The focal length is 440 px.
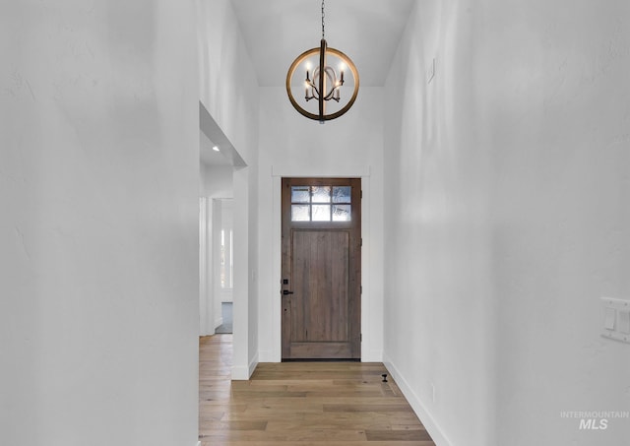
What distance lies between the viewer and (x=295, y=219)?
5.42m

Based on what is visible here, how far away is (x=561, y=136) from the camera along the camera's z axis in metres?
1.52

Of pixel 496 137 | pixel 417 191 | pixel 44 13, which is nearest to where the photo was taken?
pixel 44 13

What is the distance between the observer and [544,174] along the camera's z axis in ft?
5.32

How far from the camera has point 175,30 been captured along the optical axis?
214 centimetres

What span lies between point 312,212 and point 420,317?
2.32m

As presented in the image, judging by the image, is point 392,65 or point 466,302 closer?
point 466,302

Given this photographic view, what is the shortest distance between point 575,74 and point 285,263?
4.22m

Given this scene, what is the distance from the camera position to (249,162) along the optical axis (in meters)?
4.69

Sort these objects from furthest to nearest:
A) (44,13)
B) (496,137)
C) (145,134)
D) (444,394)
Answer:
(444,394)
(496,137)
(145,134)
(44,13)

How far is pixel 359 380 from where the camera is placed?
177 inches

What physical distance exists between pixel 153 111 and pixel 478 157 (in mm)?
1602

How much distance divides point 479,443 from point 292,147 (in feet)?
13.0

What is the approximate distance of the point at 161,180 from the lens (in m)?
1.92

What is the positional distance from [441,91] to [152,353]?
2.38 m

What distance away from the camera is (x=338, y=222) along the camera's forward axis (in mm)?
5422

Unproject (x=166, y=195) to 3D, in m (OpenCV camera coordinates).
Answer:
(-0.67, -0.13, 1.98)

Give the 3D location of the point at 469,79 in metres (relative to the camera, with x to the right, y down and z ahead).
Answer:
(0.86, -0.80, 2.42)

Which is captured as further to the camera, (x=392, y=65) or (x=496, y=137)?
(x=392, y=65)

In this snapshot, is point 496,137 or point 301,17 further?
point 301,17

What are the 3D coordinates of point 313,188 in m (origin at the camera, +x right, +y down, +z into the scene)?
(-0.02, -0.43, 5.46)

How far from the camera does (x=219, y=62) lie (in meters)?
3.20

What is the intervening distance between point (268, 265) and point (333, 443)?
264 cm
